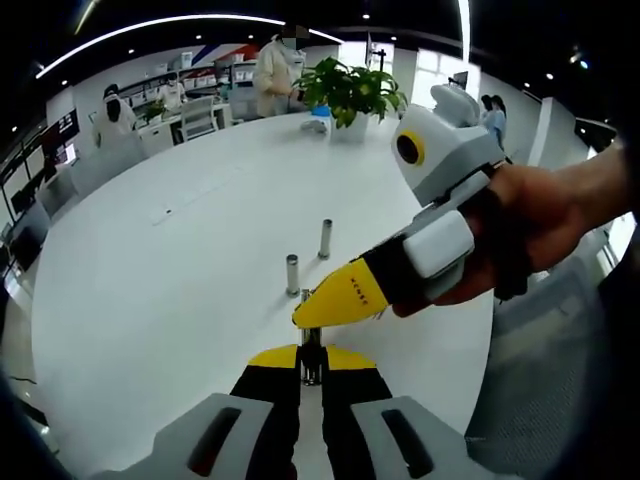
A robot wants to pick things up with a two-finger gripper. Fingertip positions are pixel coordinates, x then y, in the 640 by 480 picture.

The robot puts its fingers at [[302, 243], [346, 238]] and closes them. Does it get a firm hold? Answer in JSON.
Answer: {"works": true}

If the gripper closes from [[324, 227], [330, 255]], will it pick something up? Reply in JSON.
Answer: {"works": true}

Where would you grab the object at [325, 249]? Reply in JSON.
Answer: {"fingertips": [[320, 231], [330, 250]]}

